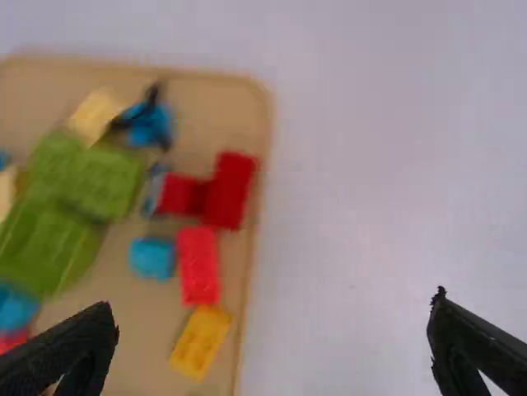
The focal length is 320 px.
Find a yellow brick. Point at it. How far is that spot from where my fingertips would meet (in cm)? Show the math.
Where the fingertips would meet: pixel (272, 318), depth ≈ 9.5 cm
Yellow brick: pixel (199, 342), depth ≈ 26.2 cm
Ahead = object depth − fingertip depth = 26.2 − 9.5 = 16.7 cm
Right of the fingertips ≈ -5.9 cm
Down from the fingertips ≈ 8.1 cm
Total distance = √(ahead² + right² + down²) = √(16.7² + (-5.9)² + 8.1²) = 19.5 cm
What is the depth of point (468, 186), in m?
0.28
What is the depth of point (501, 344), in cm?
6.6
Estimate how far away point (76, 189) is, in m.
0.27
